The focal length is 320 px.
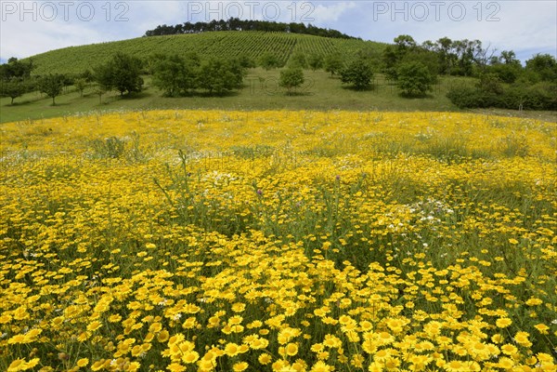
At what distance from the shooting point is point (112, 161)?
10.2 meters

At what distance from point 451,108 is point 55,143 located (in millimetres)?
44067

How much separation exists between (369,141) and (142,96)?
51.1 metres

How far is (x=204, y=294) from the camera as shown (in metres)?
2.69

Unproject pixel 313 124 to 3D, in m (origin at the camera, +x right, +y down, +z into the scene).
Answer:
(2.00, -3.55, 18.19)

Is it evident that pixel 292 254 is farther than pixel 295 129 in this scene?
No

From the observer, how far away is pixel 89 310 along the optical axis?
273 cm

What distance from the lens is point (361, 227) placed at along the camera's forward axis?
16.4ft

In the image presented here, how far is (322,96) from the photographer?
52844mm

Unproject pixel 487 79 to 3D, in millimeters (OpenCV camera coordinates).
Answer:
(33121, -16817, 50094)

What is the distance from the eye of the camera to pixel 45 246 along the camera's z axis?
3.79m

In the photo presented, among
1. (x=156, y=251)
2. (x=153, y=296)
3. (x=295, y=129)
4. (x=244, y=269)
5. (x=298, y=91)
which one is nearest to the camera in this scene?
(x=153, y=296)

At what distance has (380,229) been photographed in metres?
4.84

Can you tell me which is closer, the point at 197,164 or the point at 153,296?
the point at 153,296

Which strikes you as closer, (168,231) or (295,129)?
(168,231)

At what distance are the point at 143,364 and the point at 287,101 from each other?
151 feet

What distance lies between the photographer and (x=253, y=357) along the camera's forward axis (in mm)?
2387

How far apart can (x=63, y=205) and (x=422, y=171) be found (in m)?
8.10

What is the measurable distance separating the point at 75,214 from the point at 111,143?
27.3 feet

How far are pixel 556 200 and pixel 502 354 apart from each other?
514 centimetres

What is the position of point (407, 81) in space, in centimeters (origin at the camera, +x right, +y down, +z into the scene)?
(2091, -1699, 5150)

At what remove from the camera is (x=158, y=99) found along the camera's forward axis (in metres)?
46.6

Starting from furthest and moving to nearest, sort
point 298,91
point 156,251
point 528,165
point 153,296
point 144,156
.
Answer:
point 298,91, point 144,156, point 528,165, point 156,251, point 153,296
